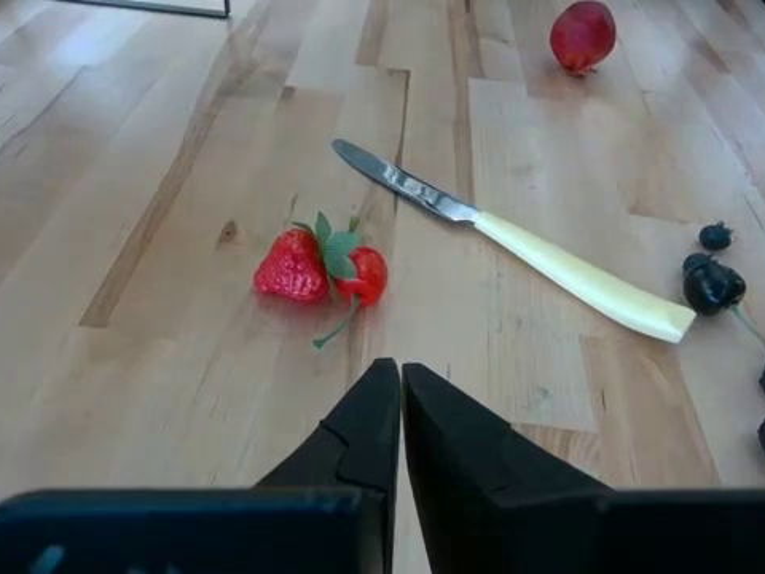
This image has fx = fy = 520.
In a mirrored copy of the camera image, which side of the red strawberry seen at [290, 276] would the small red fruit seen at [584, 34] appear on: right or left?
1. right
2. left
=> 2
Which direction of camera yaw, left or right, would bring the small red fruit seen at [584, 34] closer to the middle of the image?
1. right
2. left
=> 1
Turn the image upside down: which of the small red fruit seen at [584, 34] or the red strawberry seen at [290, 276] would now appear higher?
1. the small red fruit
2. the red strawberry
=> 2
